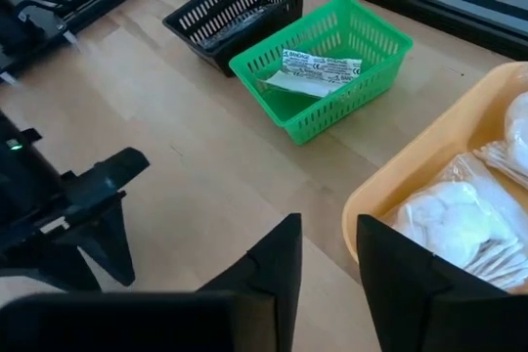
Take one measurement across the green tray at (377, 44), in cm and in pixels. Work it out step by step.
Actual size ≈ 11.9 cm
Edges: (299, 19), (357, 109)
Size in the image = sqrt((357 - 299)^2 + (109 - 19)^2) = 107 px
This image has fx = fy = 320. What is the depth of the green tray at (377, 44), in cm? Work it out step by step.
Depth = focal length * actual size / size in the image = 320 * 11.9 / 107 = 35.6 cm
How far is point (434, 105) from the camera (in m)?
0.329
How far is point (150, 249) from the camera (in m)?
0.304
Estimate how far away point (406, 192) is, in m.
0.257
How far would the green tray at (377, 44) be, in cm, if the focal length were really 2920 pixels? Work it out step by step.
Depth = focal length * actual size / size in the image = 2920 * 11.9 / 107 = 324.7 cm
